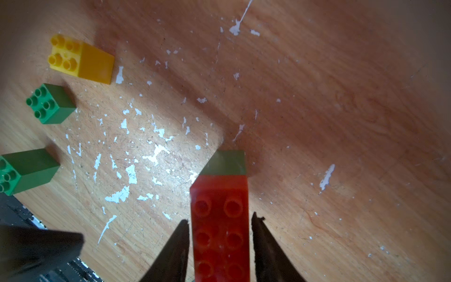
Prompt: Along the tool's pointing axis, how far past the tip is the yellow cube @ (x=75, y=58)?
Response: Approximately 10.3 centimetres.

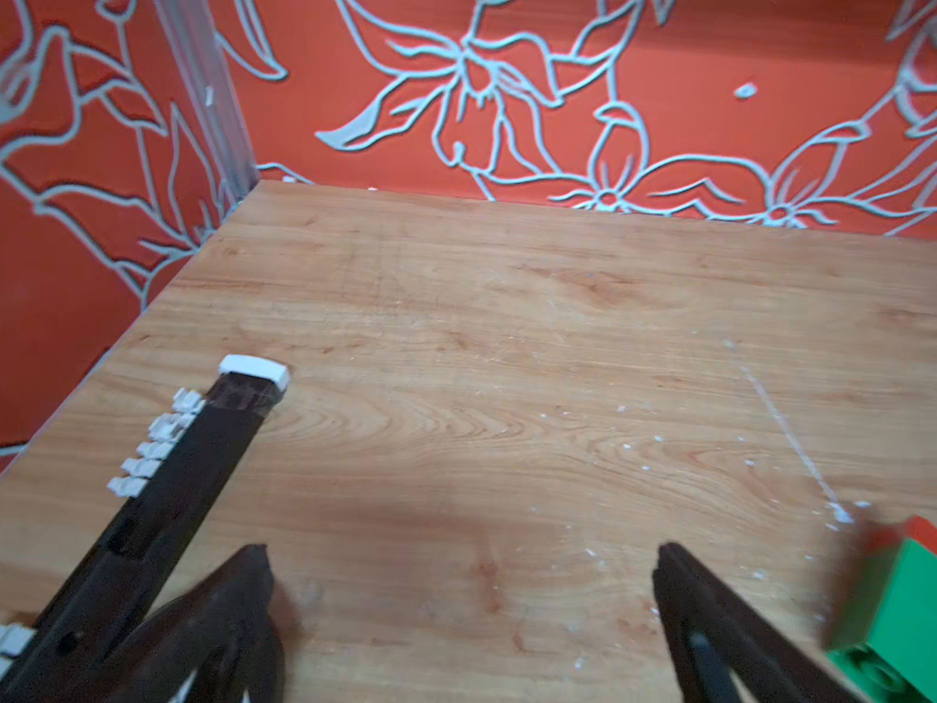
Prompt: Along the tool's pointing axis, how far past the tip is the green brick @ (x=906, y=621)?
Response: Approximately 5.5 centimetres.

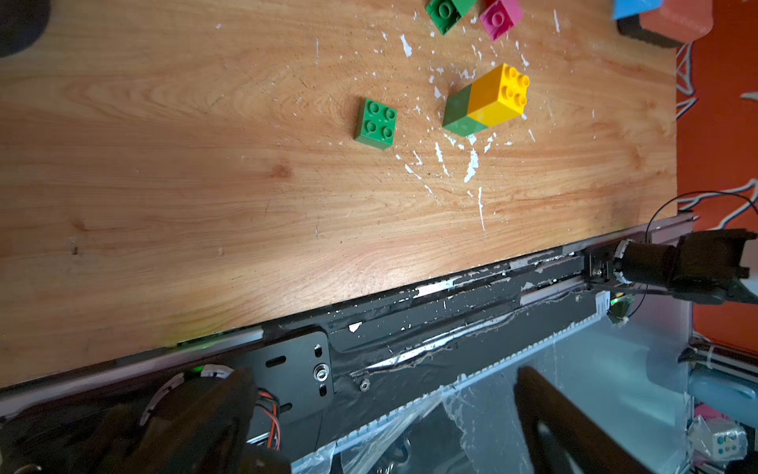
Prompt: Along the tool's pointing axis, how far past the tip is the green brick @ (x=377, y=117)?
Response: Approximately 19.1 centimetres.

